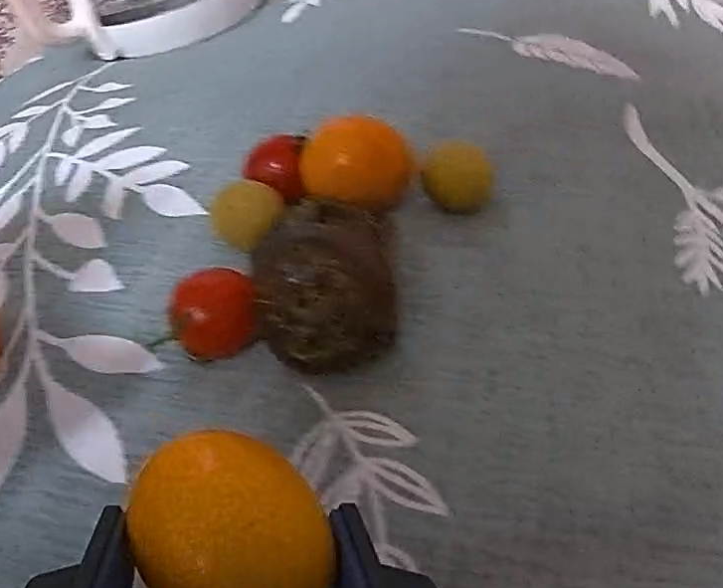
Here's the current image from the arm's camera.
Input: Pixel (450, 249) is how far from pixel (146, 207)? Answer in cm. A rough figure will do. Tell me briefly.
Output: Around 13cm.
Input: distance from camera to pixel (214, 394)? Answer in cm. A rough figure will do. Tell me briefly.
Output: Roughly 17cm from the viewpoint.
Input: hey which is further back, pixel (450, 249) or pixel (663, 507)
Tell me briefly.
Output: Pixel (450, 249), by depth.
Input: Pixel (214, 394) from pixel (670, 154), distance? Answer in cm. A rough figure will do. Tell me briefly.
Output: Around 20cm, point to point.
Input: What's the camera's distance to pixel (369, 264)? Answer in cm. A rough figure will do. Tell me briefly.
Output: Looks like 16cm.
